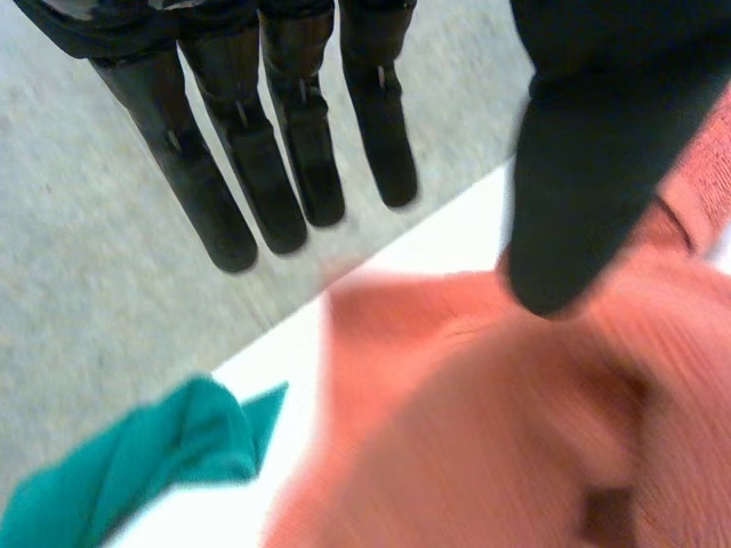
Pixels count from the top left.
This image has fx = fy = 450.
What's the distance from my viewpoint to the surface at (22,419)? -> 0.543 m.
How far does the surface at (423,43) lie from the point of view of this shot? -> 0.835 m.
Which is nearest the camera out of the surface at (278,361) and the surface at (491,212)? -> The surface at (278,361).
Give me the depth of the surface at (147,212). -> 0.611 m.
0.5 m: is the surface at (139,158) farther than that from the camera? -> Yes.
Guess how far the surface at (133,355) is from the lens. -> 0.601 m.
